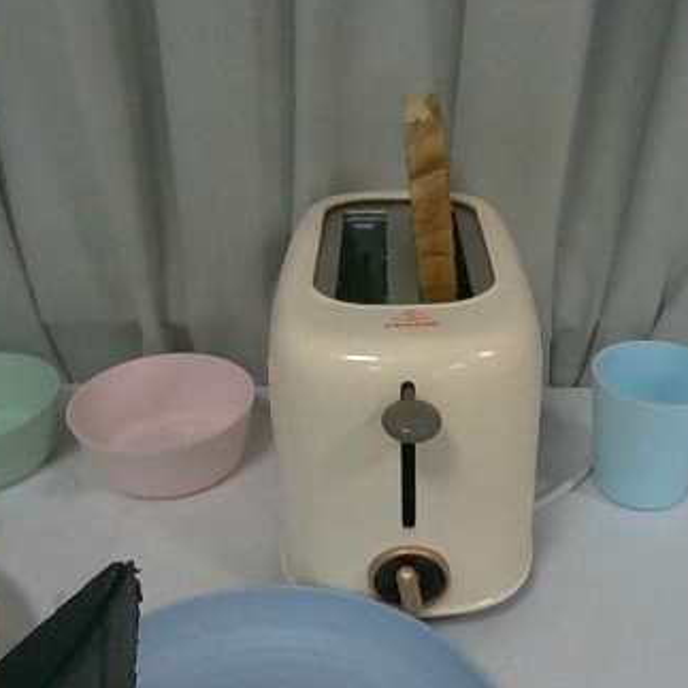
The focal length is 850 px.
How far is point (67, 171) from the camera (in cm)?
54.0
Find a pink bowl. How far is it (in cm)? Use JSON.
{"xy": [160, 420], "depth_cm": 59.0}
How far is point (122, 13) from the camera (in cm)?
47.7
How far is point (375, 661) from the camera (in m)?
0.398
